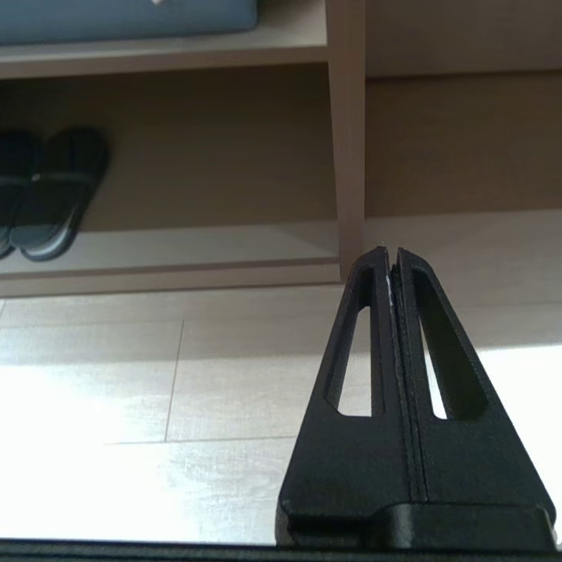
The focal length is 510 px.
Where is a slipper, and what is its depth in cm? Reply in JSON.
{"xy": [61, 188], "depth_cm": 83.1}
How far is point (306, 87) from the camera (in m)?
0.987
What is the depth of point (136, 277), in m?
0.806
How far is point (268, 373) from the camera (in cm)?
76.8
